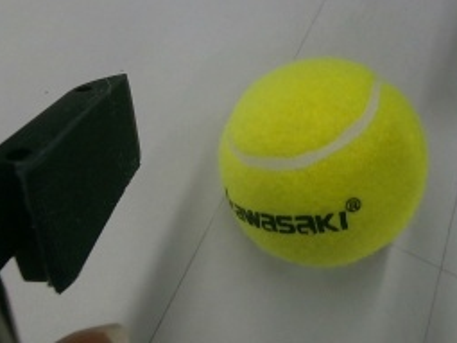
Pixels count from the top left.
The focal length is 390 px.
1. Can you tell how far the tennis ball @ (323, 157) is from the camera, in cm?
10.0
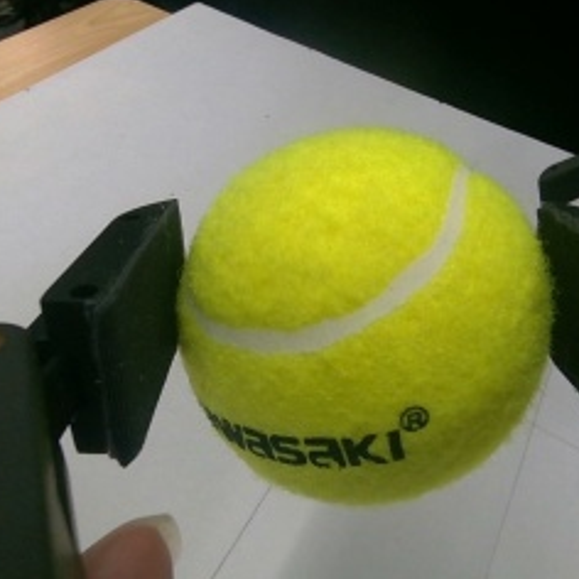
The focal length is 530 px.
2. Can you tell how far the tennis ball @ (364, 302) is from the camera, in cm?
6.4
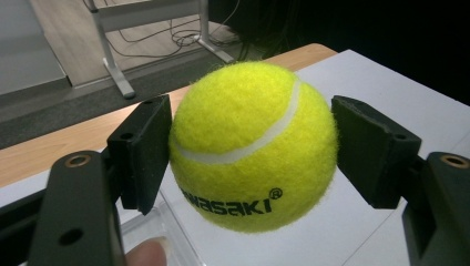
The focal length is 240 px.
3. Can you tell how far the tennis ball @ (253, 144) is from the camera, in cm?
6.4
